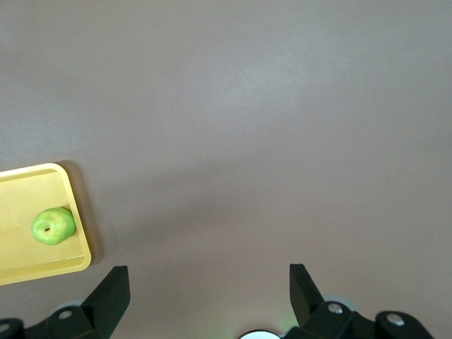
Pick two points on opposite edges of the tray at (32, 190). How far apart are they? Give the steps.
True size ≈ 26.0 cm
Edge pixels: (27, 167), (46, 276)
Size in the image = √((46 − 27)² + (276 − 167)²) = 111 px
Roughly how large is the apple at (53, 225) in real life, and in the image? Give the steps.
True size ≈ 7.9 cm
Edge pixels: (53, 207), (53, 244)
Size in the image = 244 − 207 = 37 px
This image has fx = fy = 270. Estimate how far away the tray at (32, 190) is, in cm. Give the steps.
Distance = focal length × true size / size in the image = 270 × 26.0 / 111 = 63.2 cm
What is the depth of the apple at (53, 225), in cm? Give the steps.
Distance = focal length × true size / size in the image = 270 × 7.9 / 37 = 57.6 cm
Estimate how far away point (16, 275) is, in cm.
65.1
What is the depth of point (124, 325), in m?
0.703
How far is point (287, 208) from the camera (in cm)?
64.6
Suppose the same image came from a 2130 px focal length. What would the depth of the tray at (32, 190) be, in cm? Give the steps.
Distance = focal length × true size / size in the image = 2130 × 26.0 / 111 = 498.9 cm
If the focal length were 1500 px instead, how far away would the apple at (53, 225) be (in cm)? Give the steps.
Distance = focal length × true size / size in the image = 1500 × 7.9 / 37 = 320.3 cm
